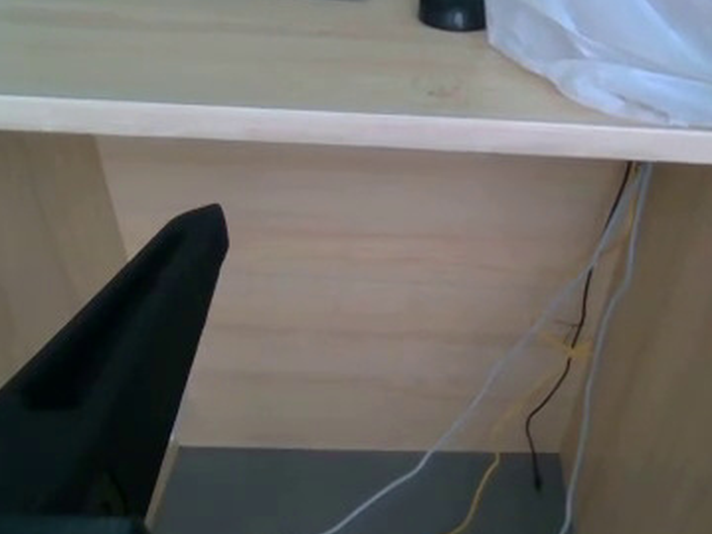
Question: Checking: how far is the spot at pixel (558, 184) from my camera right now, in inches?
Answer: 33.6in

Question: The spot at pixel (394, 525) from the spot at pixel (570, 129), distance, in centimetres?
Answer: 96.2cm

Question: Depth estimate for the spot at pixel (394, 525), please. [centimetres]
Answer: 112.4cm

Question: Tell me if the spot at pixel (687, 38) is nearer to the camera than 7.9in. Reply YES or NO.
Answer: NO

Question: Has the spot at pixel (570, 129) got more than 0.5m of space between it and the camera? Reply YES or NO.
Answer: NO

